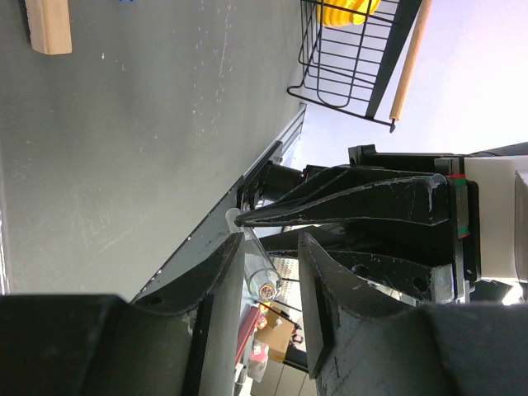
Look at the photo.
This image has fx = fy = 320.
How far off are the gripper fingertips from the wooden stick at (48, 16), in cm? Roughly is fine. Number only.
13
